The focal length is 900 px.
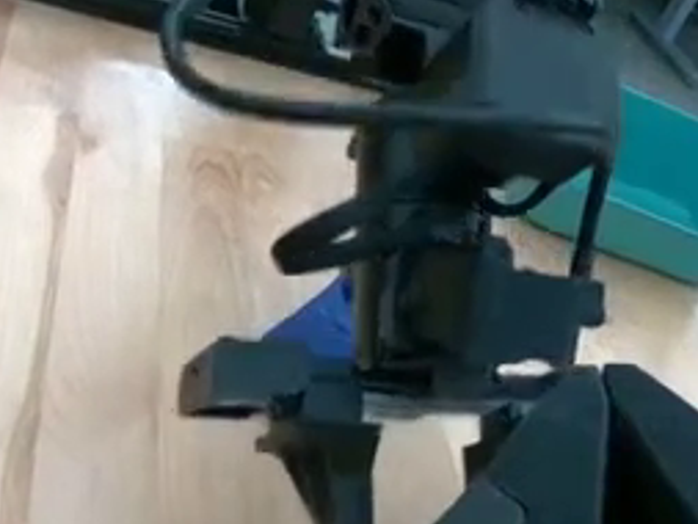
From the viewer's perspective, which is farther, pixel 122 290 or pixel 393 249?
pixel 122 290

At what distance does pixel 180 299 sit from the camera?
46.1 centimetres

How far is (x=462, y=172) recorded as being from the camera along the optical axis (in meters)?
0.295

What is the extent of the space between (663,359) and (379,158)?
1.085ft

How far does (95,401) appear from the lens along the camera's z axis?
0.399 metres

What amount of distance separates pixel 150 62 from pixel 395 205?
0.365m

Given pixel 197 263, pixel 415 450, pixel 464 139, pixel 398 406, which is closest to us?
pixel 464 139

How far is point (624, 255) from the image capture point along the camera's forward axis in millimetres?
634

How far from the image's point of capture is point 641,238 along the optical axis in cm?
62.1

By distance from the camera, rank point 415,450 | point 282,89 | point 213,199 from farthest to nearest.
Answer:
point 282,89
point 213,199
point 415,450

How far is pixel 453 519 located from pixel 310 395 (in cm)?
23.9

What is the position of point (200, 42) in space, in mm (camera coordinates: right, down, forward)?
(-103, -157, 663)

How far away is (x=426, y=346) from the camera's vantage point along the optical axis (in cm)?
30.3

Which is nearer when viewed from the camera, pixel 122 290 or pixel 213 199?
pixel 122 290

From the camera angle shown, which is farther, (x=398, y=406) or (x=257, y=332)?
(x=257, y=332)

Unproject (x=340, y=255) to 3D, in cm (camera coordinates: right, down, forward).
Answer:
(-0.2, -0.2, 31.4)

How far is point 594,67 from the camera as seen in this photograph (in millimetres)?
293

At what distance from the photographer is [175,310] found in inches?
17.90

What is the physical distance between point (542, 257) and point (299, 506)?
286mm

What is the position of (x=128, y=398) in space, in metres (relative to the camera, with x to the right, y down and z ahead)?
(-0.092, 0.058, 0.405)

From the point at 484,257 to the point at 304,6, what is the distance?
1.384 feet

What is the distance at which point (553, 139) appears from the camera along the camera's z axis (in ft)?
0.913

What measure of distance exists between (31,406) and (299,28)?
38.0cm
